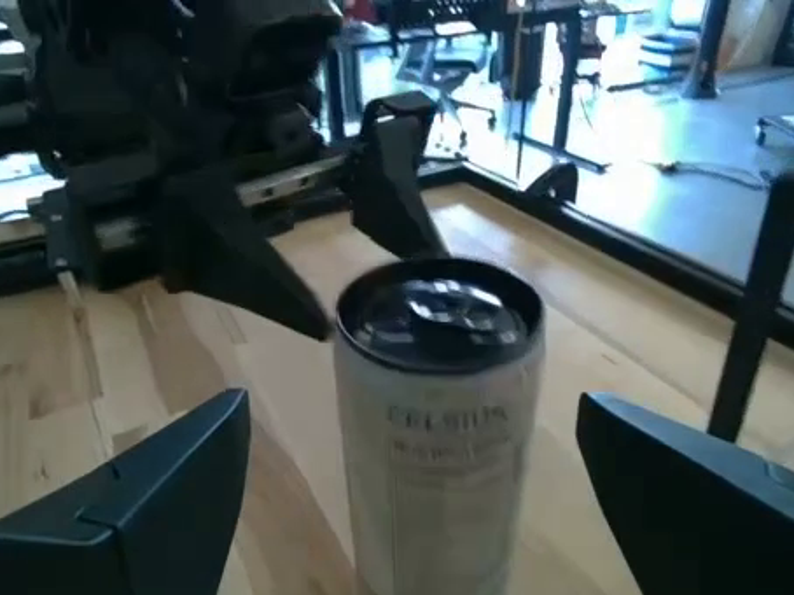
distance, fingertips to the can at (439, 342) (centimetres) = 3.4
